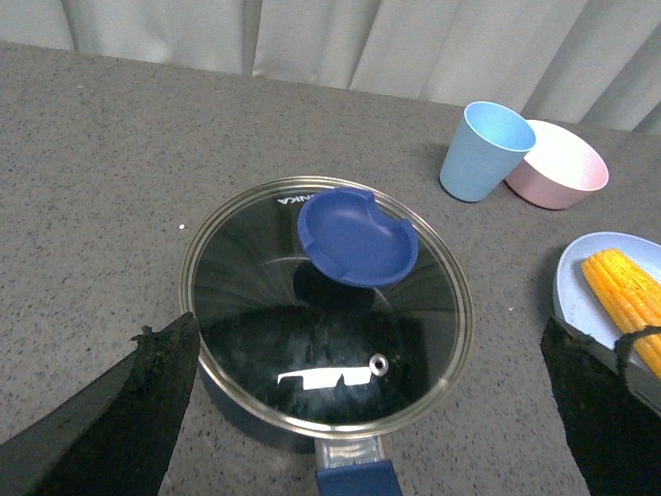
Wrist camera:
Question: how far away is the spot at (461, 219) from the camera in this shot
Answer: The camera is 432 millimetres from the spot at (461, 219).

Question: Which is nearer to the camera, would you say: the spot at (262, 453) or the spot at (359, 70)?
Answer: the spot at (262, 453)

Question: whether the spot at (127, 268) is farther from the viewer than the spot at (256, 29)
Answer: No

Question: How far does the spot at (651, 394) lie from the point of view of this shot?
Answer: Roughly 71 millimetres from the viewpoint.

Question: How far away does the spot at (349, 221) sit from the point where this was shot?
Answer: Looks like 216 millimetres.

Question: How far is it from the spot at (262, 453) over to the spot at (349, 221)?
Answer: It's about 152 millimetres.

Question: Estimate, in the real 3D scene, the distance from the spot at (359, 70) to the spot at (127, 268).
Answer: Roughly 369 millimetres in a straight line.

